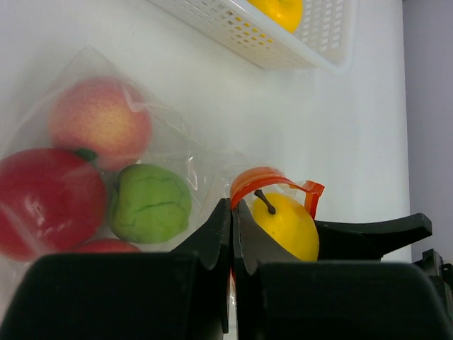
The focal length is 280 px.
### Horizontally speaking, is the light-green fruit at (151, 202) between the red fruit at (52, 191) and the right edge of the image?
Yes.

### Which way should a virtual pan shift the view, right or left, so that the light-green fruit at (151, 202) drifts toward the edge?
Right.

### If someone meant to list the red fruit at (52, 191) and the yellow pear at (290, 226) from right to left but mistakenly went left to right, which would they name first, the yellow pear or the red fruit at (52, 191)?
The red fruit.

